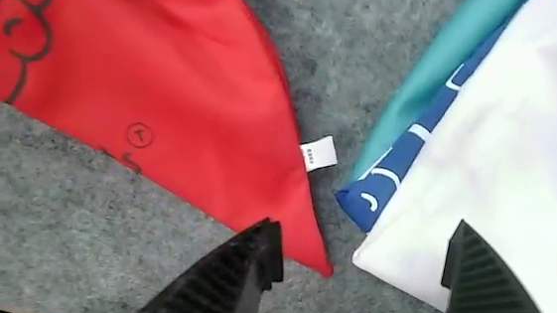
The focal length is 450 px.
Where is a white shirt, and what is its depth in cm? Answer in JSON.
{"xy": [536, 121], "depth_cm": 18.8}
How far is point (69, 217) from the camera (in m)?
0.22
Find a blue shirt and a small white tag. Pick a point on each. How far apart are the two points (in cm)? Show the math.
Blue shirt: at (397, 166), depth ≈ 20.3 cm
Small white tag: at (318, 153), depth ≈ 22.2 cm
Difference in the image plane ≈ 3.6 cm
Depth difference = 22.2 - 20.3 = 1.9 cm
Total distance = √(difference in the image plane² + depth difference²) = √(3.6² + 1.9²) = 4.1 cm
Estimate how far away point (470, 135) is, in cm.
19.1
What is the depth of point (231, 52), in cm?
20.0
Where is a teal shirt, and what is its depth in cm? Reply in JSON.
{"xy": [447, 53], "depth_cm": 20.4}
